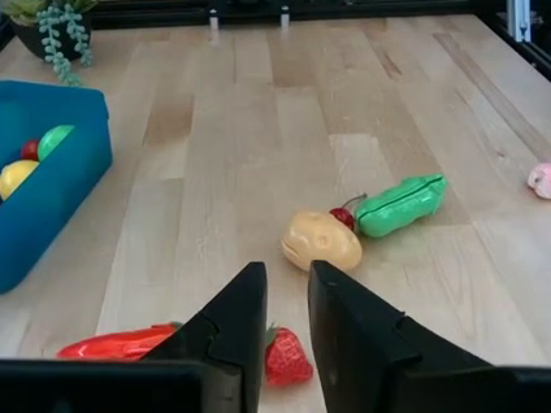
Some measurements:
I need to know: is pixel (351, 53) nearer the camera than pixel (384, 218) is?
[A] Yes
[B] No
[B]
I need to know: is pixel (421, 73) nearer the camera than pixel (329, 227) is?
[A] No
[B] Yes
[A]
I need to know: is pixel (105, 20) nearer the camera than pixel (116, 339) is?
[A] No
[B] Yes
[A]
